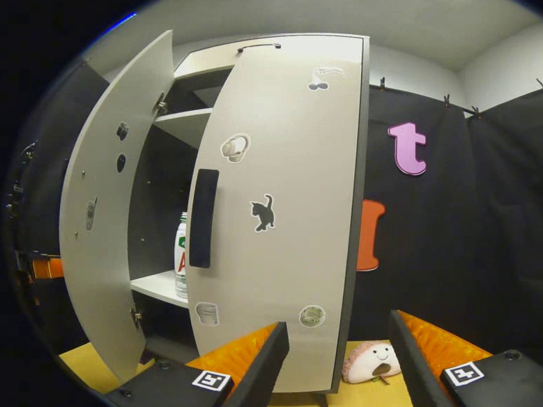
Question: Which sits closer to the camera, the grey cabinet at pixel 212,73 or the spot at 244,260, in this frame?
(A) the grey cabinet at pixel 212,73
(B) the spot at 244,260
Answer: (B)

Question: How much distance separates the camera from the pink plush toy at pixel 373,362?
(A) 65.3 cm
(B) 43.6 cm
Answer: (B)

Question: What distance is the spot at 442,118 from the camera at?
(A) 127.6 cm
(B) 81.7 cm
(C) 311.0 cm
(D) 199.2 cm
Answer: (B)

